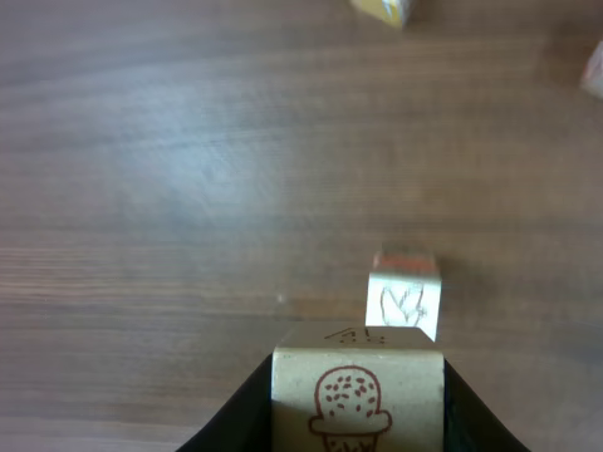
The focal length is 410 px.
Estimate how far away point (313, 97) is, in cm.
22.7
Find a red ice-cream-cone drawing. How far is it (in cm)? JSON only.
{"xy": [356, 389], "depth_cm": 7.0}
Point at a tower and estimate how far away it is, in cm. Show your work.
Location: (402, 299)
Edge pixels: (367, 290), (439, 297)
Apparent span = √((439 − 367)² + (297 − 290)²) = 72 px
Physical span ≈ 3.2 cm
Depth = focal length × physical span ÷ apparent span = 410 × 3.2 ÷ 72 = 18.2 cm
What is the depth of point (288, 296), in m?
0.243
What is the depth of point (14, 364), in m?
0.282
